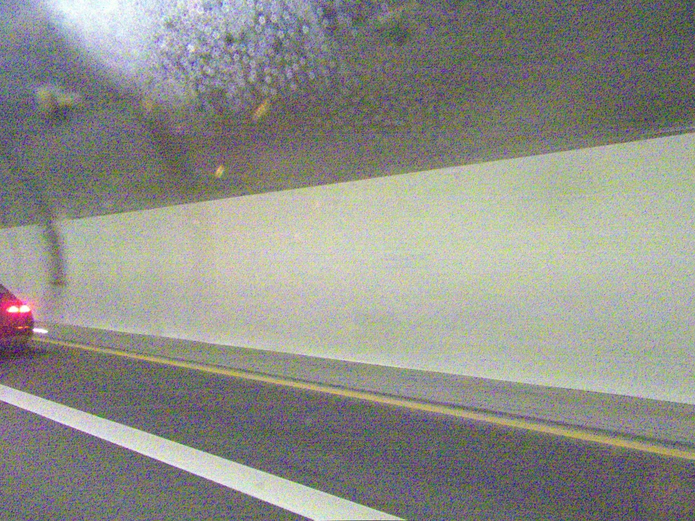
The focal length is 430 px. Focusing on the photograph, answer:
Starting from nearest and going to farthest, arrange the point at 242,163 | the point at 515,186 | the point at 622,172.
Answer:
the point at 622,172 < the point at 515,186 < the point at 242,163

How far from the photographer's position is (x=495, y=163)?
585 centimetres

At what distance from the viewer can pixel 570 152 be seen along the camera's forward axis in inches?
210

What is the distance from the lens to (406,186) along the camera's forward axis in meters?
6.75

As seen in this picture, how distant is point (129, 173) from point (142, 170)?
489mm

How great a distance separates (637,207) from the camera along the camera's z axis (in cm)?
506

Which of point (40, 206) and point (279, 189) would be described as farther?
point (40, 206)

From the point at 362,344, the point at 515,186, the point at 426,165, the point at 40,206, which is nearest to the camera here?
the point at 515,186

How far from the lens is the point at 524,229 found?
586 cm

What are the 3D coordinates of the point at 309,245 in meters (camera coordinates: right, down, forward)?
(-0.69, -0.27, 8.08)

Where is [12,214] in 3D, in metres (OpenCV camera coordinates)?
(-11.25, -1.47, 15.10)

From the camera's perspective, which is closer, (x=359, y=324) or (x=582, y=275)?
(x=582, y=275)

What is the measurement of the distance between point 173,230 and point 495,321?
7834mm

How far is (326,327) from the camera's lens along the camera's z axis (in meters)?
7.67

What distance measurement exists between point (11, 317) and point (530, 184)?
8.38m

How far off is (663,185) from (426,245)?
3.16 meters

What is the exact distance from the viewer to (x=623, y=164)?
5.06 m

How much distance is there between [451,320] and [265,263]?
414 centimetres

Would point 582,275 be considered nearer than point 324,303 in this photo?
Yes

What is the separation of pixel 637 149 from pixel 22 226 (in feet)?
57.6

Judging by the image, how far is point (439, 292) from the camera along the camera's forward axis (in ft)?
21.5

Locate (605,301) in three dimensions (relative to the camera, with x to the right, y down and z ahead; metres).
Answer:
(3.29, 0.50, 5.25)

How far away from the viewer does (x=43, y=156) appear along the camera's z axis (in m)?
12.1
